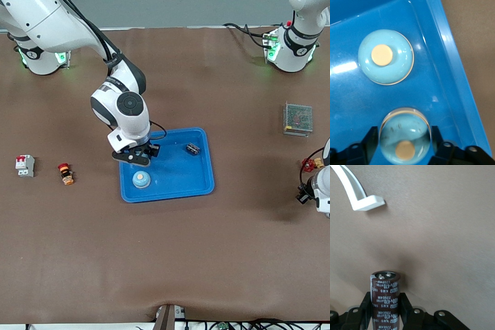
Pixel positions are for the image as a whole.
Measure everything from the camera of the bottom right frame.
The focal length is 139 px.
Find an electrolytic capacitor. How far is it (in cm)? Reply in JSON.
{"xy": [384, 290], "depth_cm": 12.4}
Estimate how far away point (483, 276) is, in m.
0.14
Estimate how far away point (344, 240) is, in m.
0.17
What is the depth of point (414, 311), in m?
0.12
